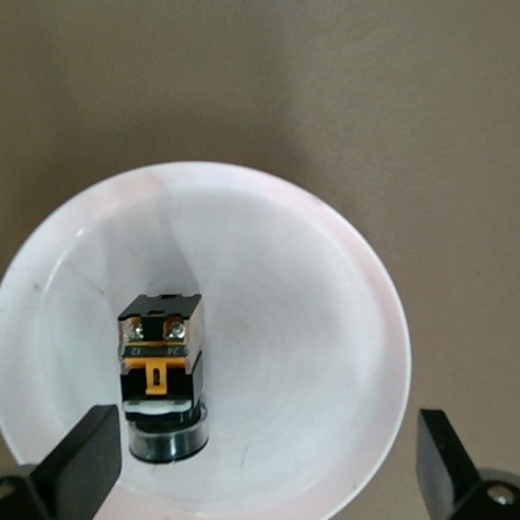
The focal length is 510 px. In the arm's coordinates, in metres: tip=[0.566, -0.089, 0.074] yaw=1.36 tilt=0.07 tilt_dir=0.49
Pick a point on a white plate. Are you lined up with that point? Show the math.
White plate: at (308, 359)
Going straight down, the gripper lands at: (274, 339)
Offset right in the picture ≈ 0.015 m
Offset up in the picture ≈ -0.010 m
Picture right, in the arm's axes = (cos(yaw), sin(yaw)) = (cos(1.36), sin(1.36)) = (0.209, 0.978)
Picture up, in the arm's axes = (-sin(yaw), cos(yaw)) = (-0.978, 0.209)
Move = offset right · picture right + offset up · picture up = 0.015 · (0.209, 0.978) + (-0.010) · (-0.978, 0.209) = (0.013, 0.013) m
New position = tip + move = (0.566, -0.089) + (0.013, 0.013) = (0.579, -0.076) m
Distance to move = √(0.013² + 0.013²) = 0.018 m
Lined up (within 0.02 m)? 0.018 < 0.02, so yes
